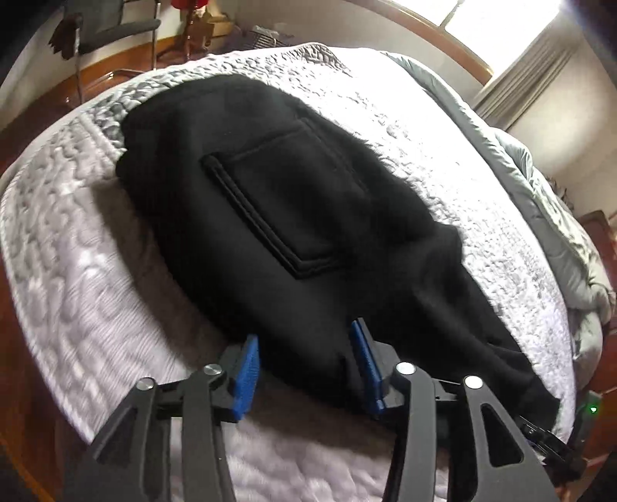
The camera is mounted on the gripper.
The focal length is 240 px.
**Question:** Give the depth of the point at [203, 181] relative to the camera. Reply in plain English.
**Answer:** The distance between the lens and the point at [203, 181] is 123 mm.

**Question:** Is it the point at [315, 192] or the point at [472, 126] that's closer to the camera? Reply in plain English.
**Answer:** Comparing how far the point at [315, 192] and the point at [472, 126] are from the camera, the nearer is the point at [315, 192].

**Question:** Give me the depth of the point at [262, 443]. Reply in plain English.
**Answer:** The point at [262, 443] is at a depth of 104 mm.

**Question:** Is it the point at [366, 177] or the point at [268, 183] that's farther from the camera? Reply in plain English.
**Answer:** Seen from the camera, of the point at [366, 177] and the point at [268, 183] the further one is the point at [366, 177].

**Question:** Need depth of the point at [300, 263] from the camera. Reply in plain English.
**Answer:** By my estimate, the point at [300, 263] is 140 mm from the camera.

